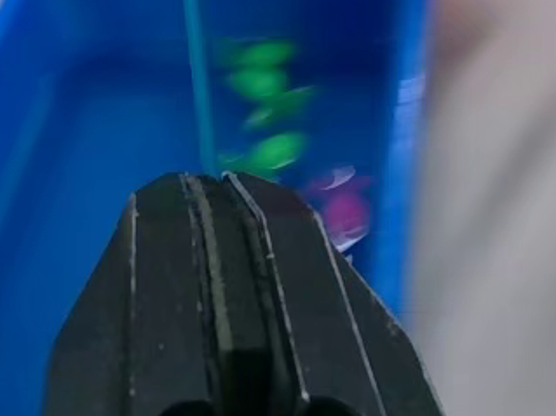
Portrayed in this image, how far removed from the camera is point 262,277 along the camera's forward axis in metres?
0.067

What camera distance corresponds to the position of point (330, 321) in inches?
2.53

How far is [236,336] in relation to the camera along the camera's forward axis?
61 mm

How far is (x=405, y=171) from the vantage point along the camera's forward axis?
265mm

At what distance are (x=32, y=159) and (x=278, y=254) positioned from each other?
11.56 inches

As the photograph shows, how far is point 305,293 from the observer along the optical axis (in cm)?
6.6

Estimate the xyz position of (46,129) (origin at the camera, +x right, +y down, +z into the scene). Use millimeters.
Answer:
(-120, -41, 344)

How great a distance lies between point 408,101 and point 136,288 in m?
0.234

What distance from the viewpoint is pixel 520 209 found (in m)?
0.316

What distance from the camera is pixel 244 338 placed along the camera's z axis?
61mm

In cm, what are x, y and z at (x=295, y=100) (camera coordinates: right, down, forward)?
(0.7, -5.2, 33.9)

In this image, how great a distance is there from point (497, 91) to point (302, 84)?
0.313ft

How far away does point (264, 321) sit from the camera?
6.3 centimetres

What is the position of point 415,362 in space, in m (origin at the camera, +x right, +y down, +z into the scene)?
(0.012, 0.014, 0.064)

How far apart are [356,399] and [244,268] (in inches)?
0.65

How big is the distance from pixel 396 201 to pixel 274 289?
197mm

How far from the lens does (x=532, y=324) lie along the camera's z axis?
11.19 inches
